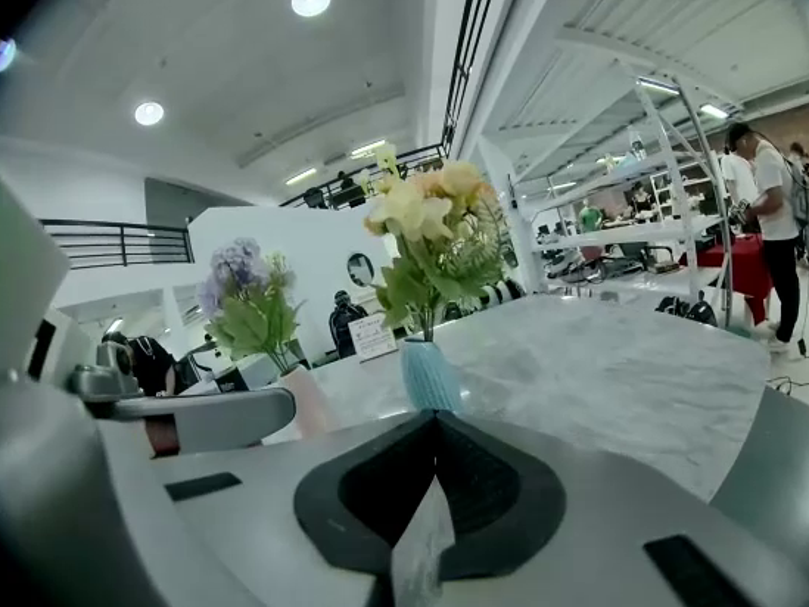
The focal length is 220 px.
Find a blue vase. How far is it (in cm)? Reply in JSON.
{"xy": [433, 373], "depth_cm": 22.3}
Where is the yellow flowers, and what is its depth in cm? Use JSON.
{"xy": [426, 217], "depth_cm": 16.2}
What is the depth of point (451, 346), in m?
0.52
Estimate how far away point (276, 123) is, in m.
4.07
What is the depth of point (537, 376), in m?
0.29
